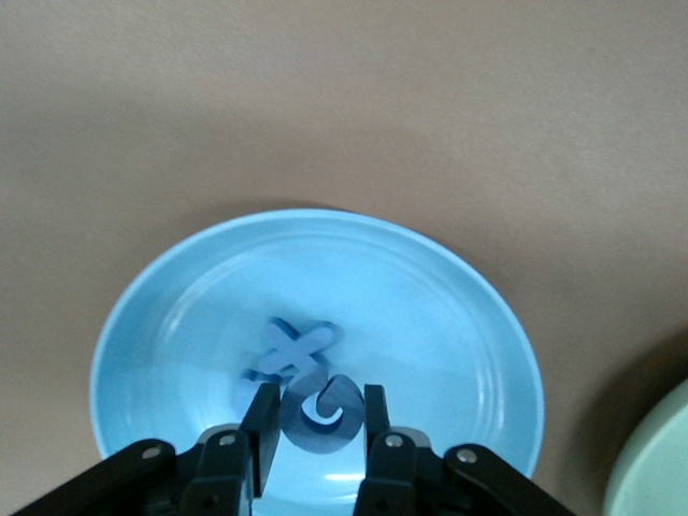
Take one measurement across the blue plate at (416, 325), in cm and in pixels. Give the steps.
True span ≈ 18.2 cm
Edges: (94, 362), (535, 362)
Apparent span = 535 - 94 = 441 px
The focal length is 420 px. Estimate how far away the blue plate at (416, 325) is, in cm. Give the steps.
Depth = focal length * true span / apparent span = 420 * 18.2 / 441 = 17.3 cm
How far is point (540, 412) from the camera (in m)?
0.173
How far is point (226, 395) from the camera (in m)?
0.202
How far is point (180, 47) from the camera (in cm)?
16.5
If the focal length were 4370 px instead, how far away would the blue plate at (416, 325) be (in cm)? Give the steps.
Depth = focal length * true span / apparent span = 4370 * 18.2 / 441 = 180.3 cm
